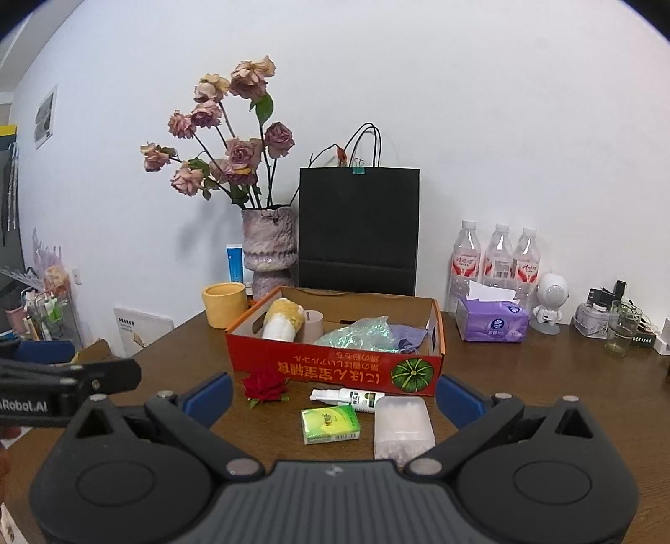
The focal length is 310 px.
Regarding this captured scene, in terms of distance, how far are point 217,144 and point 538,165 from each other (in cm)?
83.4

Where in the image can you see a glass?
[621, 327]

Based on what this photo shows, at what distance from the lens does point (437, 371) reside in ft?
1.324

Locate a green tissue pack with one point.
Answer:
(330, 424)

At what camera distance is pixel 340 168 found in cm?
59.0

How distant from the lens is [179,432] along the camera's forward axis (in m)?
0.065

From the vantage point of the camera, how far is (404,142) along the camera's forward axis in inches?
24.90

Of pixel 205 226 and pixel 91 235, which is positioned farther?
pixel 91 235

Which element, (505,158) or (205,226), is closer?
(505,158)

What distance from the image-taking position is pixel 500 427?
2.68 inches

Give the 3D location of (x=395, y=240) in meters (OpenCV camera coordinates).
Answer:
(0.117, -0.121, 0.600)

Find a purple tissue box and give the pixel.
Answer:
(492, 322)

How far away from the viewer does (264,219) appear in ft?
2.191

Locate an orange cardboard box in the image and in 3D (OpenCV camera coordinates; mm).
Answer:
(335,370), at (0, 97, 440)

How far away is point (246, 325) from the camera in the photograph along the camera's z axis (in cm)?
52.2

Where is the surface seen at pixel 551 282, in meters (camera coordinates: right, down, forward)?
(0.482, -0.044, 0.573)

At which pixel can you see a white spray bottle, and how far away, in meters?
(348, 397), 0.391 meters

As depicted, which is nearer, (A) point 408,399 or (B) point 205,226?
(A) point 408,399

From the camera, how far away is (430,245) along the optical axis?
700 mm

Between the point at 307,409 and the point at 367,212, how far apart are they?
1.306ft

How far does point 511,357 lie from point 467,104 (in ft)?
1.809

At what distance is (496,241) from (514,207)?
0.096m

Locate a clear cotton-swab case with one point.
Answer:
(403, 426)
